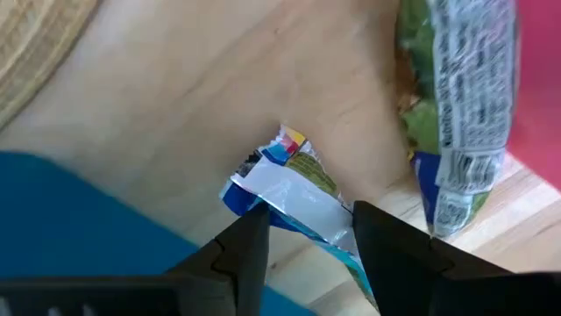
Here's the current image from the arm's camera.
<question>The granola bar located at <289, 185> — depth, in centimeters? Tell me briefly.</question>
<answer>The distance between the lens and the granola bar located at <289, 185> is 10.1cm.</answer>
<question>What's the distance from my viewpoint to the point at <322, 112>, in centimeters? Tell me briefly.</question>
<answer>From the lens, the point at <322, 112> is about 10.9cm away.</answer>
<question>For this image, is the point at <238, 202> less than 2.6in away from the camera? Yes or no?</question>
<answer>no</answer>
